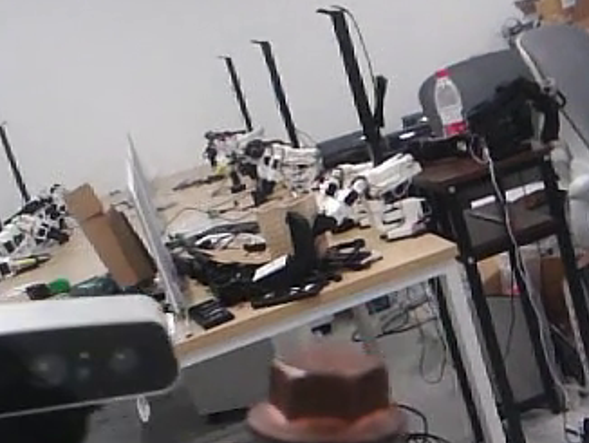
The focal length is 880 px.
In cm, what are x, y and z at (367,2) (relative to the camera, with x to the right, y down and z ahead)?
(37.6, -111.7, 457.5)

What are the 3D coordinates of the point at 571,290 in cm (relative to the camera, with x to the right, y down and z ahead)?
(68.7, 17.0, 216.4)

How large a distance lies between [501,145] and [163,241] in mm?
851

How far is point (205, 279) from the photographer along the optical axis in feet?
7.068

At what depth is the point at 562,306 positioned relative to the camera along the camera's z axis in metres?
2.655

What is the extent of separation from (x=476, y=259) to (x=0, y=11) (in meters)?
3.140

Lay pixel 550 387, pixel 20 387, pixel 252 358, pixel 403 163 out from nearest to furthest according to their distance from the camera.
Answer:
pixel 20 387
pixel 403 163
pixel 550 387
pixel 252 358

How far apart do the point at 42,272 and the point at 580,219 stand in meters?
1.754

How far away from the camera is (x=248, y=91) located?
4.526 m

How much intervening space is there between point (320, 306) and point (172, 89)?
2957 mm

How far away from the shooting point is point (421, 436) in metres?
2.212

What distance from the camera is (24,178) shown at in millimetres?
4566

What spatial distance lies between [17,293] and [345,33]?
4.232 feet

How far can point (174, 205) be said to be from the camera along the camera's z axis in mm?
3739

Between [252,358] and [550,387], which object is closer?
[550,387]

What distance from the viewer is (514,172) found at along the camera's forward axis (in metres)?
2.081

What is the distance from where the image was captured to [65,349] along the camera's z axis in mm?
230

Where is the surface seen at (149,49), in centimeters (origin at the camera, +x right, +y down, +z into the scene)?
(-72.6, -85.7, 450.9)

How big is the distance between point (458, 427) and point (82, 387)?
2.525 m

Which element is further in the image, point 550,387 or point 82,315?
point 550,387

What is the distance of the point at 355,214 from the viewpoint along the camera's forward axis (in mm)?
2099

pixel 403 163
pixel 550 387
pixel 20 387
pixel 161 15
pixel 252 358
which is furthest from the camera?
pixel 161 15
